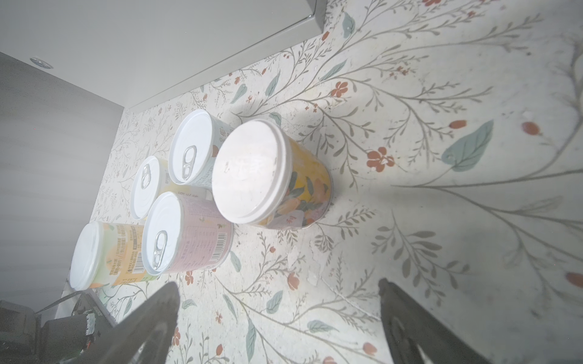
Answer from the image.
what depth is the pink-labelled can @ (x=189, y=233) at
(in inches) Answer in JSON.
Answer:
{"answer_in": 7.3}
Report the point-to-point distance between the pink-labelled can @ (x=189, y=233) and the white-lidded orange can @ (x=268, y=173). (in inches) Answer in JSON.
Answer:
{"answer_in": 4.6}
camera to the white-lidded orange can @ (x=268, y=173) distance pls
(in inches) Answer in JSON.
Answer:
{"answer_in": 4.5}
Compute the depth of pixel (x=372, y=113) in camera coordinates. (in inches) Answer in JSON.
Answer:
{"answer_in": 6.5}
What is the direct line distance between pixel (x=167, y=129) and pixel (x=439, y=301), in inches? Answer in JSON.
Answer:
{"answer_in": 17.7}
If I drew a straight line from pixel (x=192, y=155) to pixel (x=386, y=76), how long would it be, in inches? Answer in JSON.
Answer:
{"answer_in": 7.3}
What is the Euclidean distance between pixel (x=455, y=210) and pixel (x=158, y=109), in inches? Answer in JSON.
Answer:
{"answer_in": 20.9}
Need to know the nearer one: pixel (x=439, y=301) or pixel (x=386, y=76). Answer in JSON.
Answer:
{"answer": "pixel (x=439, y=301)"}
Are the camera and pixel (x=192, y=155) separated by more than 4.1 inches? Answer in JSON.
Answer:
{"answer": true}
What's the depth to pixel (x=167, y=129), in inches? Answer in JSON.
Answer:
{"answer_in": 15.8}
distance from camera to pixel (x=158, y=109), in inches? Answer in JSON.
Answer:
{"answer_in": 18.0}
